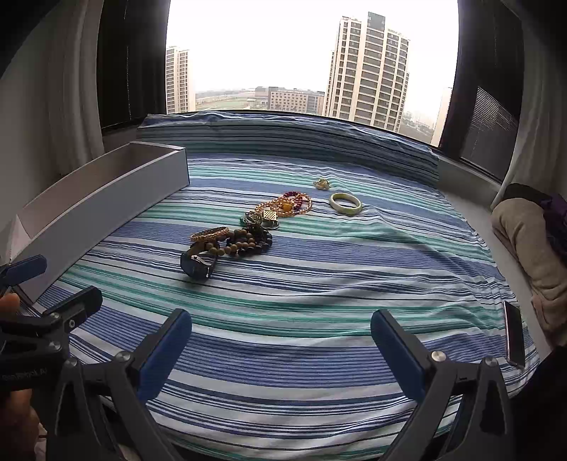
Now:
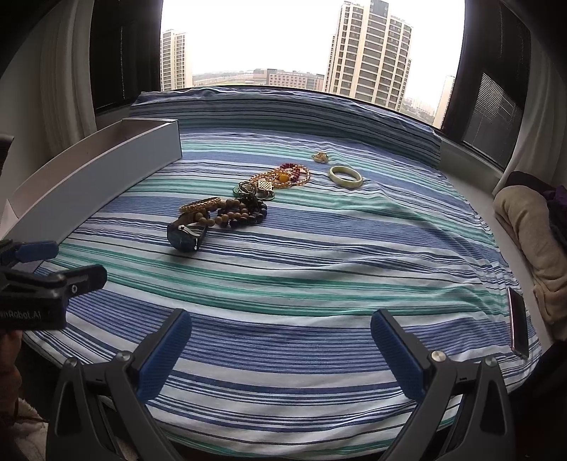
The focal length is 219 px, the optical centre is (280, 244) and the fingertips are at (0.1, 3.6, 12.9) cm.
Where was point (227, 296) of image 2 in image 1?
[237, 320]
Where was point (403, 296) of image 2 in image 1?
[398, 317]
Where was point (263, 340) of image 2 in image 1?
[271, 359]
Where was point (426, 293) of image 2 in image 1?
[421, 313]
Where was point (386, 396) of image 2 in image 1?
[382, 407]
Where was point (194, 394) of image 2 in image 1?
[208, 406]
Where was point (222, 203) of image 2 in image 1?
[231, 233]
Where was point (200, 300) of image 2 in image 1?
[213, 324]
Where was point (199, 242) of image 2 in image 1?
[210, 270]
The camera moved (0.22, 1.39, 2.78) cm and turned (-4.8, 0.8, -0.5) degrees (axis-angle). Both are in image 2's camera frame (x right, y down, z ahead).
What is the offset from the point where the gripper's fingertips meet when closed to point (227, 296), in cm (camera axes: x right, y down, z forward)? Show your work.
Match in image 1: (237, 320)
Lens distortion: small
Without the rotation = (237, 320) rotated by (4.8, -0.8, 0.5) degrees = (234, 300)
Shift in x = 234 - 227 = 7 px, too small to triangulate
Depth ≈ 23.6 cm
Right of the camera ≈ -6.0 cm
Down from the camera ≈ 5.8 cm
Offset = (right, down, depth) - fingertips = (-6.0, 5.8, 23.6) - (0.1, 3.6, 12.9) = (-6.1, 2.2, 10.7) cm
Between the fingers? no
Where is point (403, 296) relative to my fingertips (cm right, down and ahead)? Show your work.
Match in image 1: (398, 317)
Lens distortion: too large to triangulate
Depth ≈ 25.0 cm
Right of the camera ≈ 16.2 cm
Down from the camera ≈ 6.9 cm
Offset = (right, down, depth) - fingertips = (16.2, 6.9, 25.0) - (0.1, 3.6, 12.9) = (16.1, 3.3, 12.1) cm
Between the fingers? no
